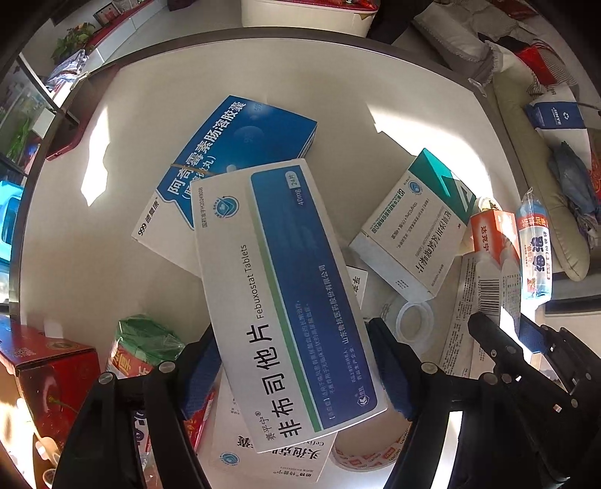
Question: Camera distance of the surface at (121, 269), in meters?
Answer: 0.14 m or so.

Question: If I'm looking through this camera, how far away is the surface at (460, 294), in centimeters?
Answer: About 16 cm from the camera.

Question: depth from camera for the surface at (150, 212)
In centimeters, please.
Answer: Maybe 13 cm.

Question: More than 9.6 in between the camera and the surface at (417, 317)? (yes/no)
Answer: no

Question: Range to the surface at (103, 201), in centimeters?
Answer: It's 15 cm away.

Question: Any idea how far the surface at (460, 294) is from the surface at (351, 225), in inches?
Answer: They're about 5 in apart.

